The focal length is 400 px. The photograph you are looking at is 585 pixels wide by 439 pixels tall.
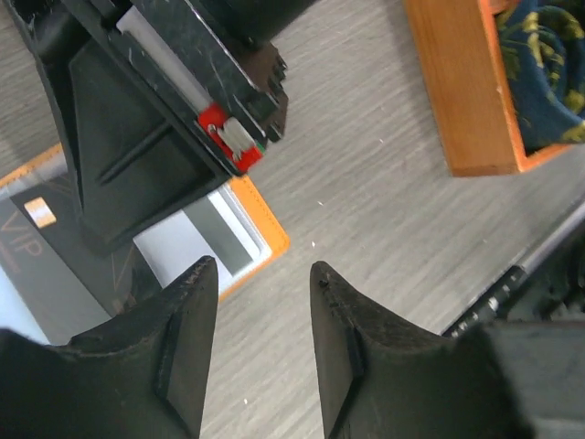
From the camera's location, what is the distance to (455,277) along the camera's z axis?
0.901ft

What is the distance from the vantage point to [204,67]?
0.092m

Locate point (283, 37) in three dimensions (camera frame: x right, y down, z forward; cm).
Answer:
(-0.5, -9.8, 21.2)

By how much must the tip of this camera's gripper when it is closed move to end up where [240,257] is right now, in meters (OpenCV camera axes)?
(-0.013, -0.001, 0.040)

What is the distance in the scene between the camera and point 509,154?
22.5 cm

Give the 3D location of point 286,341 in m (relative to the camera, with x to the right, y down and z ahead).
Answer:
(-0.004, 0.068, 0.220)

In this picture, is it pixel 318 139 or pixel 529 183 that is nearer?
pixel 318 139

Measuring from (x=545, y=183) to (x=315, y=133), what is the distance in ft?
0.661

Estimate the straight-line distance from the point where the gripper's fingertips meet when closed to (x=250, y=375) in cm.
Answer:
9.1

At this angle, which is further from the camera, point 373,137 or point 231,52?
point 373,137

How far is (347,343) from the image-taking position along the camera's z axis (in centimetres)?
7.6

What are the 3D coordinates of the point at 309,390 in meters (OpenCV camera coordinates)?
(0.009, 0.099, 0.228)

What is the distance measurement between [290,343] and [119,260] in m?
0.105

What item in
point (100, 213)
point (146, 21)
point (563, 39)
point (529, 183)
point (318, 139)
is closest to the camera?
point (146, 21)

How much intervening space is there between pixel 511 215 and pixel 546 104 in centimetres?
11.0

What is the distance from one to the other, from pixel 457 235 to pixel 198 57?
0.231 m

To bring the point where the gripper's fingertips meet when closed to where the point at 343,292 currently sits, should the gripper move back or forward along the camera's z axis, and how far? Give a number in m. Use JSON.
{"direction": "back", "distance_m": 0.039}

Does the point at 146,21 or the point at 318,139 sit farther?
the point at 318,139

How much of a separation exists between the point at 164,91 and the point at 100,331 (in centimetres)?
5.9

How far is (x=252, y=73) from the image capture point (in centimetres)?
9.9

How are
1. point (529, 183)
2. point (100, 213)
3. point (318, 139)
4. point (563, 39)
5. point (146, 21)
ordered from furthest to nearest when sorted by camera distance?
1. point (529, 183)
2. point (563, 39)
3. point (318, 139)
4. point (100, 213)
5. point (146, 21)

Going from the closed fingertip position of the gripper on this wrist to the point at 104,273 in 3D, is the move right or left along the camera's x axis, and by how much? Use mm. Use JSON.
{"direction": "left", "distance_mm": 70}

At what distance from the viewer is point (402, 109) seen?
24.9 cm

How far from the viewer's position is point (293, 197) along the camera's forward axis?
0.218m

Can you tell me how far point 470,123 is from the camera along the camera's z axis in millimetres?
239

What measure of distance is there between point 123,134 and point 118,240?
45mm

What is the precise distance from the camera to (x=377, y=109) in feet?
0.789
